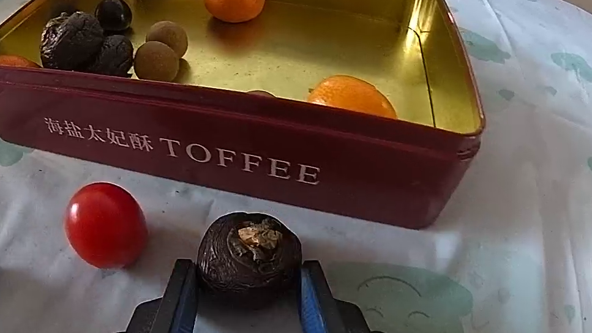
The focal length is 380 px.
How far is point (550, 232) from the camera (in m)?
0.133
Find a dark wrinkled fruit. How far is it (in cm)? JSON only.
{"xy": [249, 259], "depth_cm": 11.1}
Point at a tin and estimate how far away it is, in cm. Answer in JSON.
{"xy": [236, 157], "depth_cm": 13.7}
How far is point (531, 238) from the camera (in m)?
0.132
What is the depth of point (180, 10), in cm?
26.0
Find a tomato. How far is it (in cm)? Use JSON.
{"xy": [104, 223], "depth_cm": 11.7}
